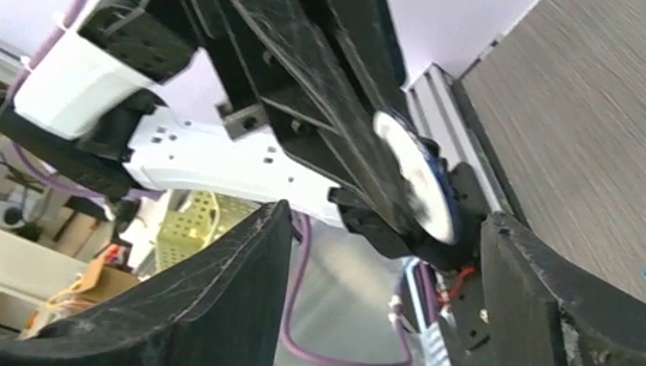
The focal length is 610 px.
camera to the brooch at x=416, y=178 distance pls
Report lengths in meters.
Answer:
0.180m
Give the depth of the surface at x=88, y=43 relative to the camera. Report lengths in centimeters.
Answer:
40.0cm
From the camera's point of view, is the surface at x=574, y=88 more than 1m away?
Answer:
No
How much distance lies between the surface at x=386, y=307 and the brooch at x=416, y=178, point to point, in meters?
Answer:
0.472m
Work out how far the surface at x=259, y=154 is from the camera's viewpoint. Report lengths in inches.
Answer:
20.2in
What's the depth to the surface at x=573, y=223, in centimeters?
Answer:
47.3cm
